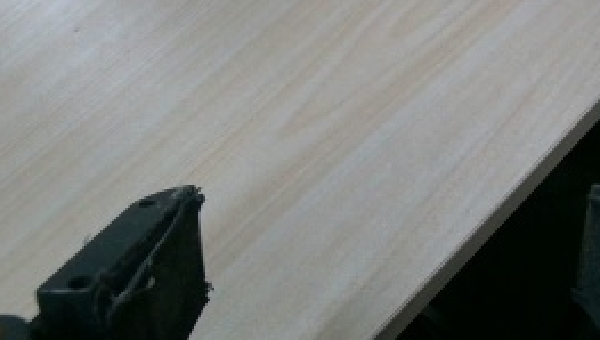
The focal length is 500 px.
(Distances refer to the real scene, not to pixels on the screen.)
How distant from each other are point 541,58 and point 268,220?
97 mm

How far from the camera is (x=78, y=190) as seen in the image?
0.176 meters

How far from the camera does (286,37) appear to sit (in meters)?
0.181

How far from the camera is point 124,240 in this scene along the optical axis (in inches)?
3.02

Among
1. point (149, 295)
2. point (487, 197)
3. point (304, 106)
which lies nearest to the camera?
point (149, 295)

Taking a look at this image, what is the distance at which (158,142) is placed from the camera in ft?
0.575

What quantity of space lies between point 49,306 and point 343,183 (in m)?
0.093

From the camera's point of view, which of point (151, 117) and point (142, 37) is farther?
point (142, 37)

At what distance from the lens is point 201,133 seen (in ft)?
0.562

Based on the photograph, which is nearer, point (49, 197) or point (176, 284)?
point (176, 284)

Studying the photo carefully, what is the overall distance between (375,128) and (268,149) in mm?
35

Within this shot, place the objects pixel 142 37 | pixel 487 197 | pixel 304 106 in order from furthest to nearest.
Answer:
pixel 142 37 → pixel 304 106 → pixel 487 197

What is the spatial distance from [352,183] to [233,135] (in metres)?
0.046

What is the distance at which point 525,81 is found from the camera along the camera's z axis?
14.3 centimetres

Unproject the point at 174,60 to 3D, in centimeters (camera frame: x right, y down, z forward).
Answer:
(-4.6, -4.1, 19.2)

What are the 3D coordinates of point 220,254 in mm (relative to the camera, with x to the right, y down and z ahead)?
(-23, 25, 147)

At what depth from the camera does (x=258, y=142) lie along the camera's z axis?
16.2 centimetres

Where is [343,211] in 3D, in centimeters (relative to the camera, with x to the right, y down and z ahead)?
(1.3, 1.2, 14.2)

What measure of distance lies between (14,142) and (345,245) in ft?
0.448

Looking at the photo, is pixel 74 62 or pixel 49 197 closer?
pixel 49 197

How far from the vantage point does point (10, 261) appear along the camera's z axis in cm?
17.0

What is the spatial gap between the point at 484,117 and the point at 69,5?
0.186 metres

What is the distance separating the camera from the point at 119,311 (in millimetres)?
69
